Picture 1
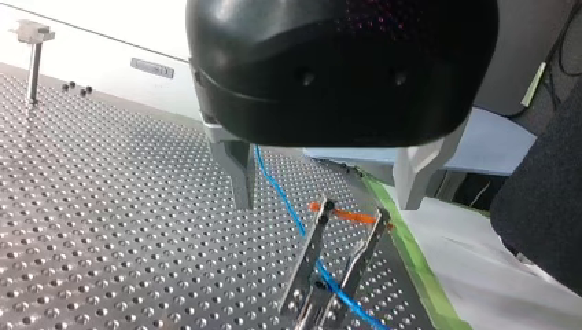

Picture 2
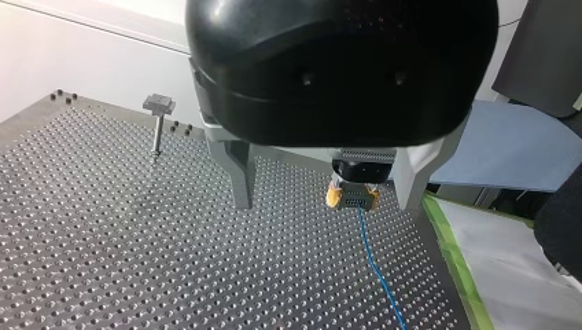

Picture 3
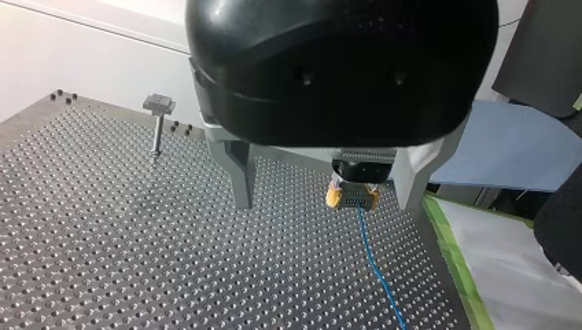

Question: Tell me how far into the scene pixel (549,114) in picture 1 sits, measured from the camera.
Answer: approximately 112.9 cm

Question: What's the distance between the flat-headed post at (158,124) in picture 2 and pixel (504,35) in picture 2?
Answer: approximately 110.0 cm

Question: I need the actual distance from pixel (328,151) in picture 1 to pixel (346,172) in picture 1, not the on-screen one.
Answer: approximately 5.5 cm

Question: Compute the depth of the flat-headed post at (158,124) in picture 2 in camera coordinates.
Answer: approximately 74.2 cm

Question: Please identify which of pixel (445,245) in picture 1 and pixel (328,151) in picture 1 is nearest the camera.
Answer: pixel (445,245) in picture 1

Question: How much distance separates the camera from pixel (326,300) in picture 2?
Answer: approximately 56.6 cm

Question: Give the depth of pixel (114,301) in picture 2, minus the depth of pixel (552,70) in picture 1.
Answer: -69.5 cm

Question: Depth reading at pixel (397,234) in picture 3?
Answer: approximately 77.2 cm

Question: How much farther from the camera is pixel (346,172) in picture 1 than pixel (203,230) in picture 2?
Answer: 19.9 cm

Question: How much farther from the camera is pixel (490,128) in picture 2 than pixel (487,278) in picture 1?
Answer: 57.5 cm

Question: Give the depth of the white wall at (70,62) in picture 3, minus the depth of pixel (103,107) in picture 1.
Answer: 54.7 cm

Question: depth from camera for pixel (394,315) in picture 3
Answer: approximately 58.0 cm

